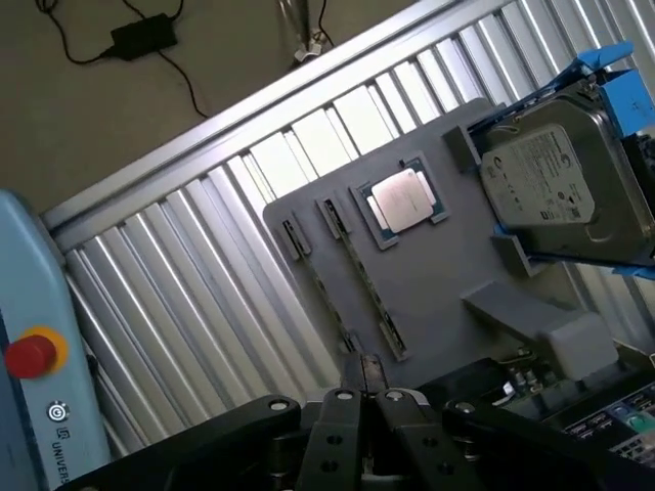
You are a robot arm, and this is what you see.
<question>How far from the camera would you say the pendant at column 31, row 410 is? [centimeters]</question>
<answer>30.0cm</answer>
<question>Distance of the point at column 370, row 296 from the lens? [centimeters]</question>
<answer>33.6cm</answer>
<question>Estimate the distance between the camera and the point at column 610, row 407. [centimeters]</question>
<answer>33.1cm</answer>
